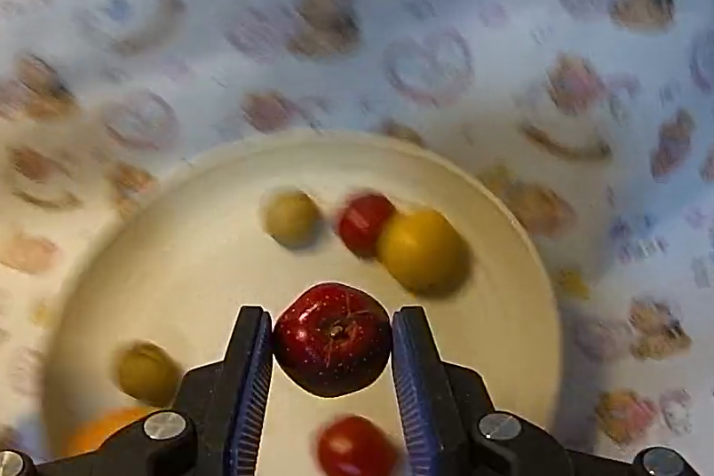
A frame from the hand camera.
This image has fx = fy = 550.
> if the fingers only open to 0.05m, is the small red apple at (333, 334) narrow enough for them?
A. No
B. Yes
B
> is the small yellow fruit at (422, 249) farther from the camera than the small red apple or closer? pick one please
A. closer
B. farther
B
